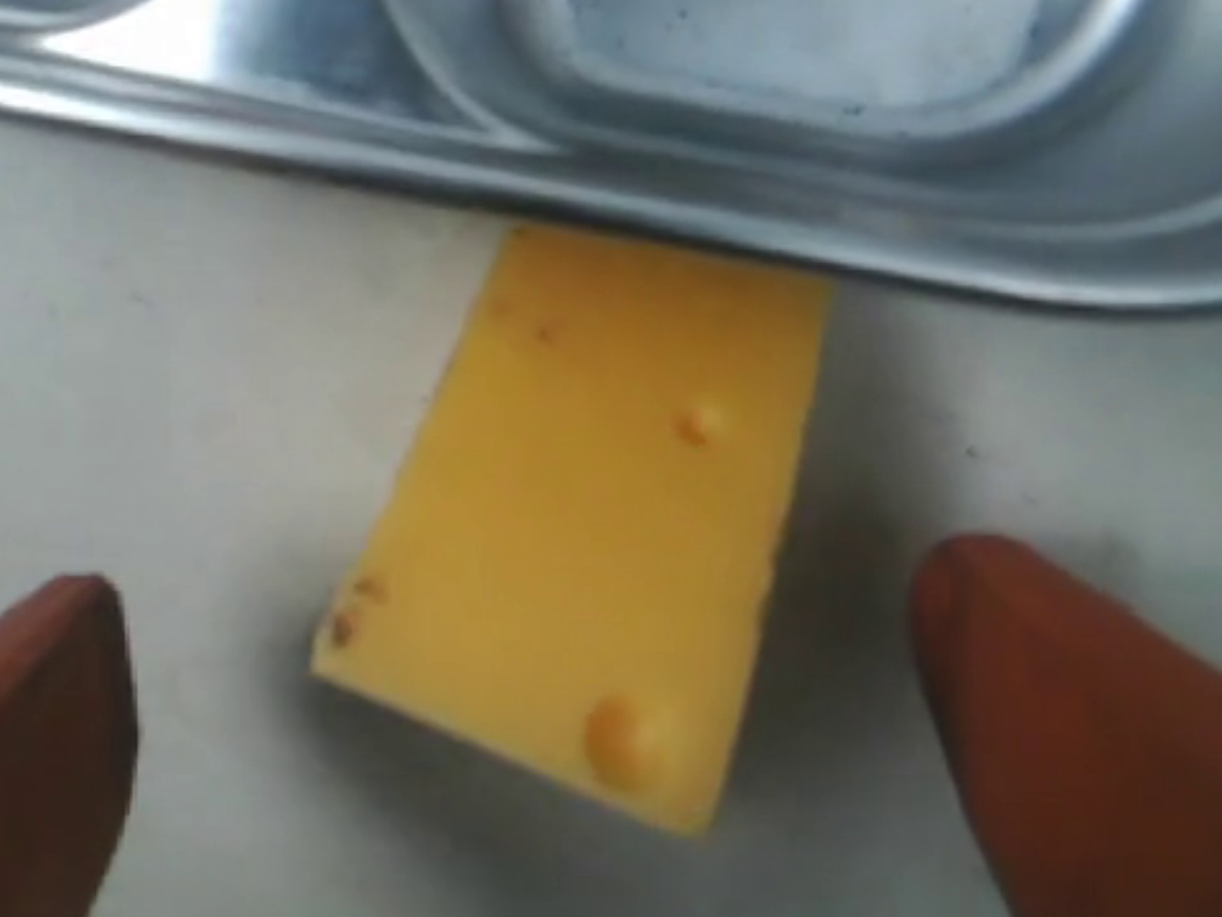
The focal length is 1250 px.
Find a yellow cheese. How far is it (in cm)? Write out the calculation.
Position in the image: (558, 589)
Edges: (426, 418), (769, 566)
Span in pixels = sqrt((769 - 426)^2 + (566 - 418)^2) = 374 px
Physical span: about 3.3 cm
Depth = focal length * physical span / span in pixels = 1250 * 3.3 / 374 = 11.0 cm
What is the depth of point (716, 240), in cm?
8.1
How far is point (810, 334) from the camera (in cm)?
12.1
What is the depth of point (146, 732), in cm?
14.8
